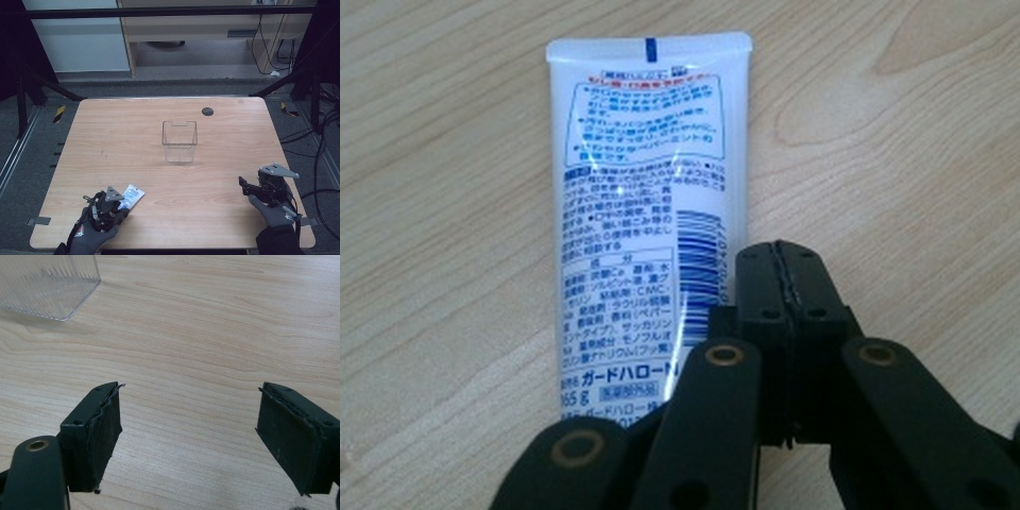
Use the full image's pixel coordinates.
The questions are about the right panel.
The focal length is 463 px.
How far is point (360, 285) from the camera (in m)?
0.12
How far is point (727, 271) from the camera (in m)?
0.10
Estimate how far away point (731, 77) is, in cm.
12.7
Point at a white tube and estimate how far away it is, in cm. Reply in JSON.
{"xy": [640, 213], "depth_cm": 11.4}
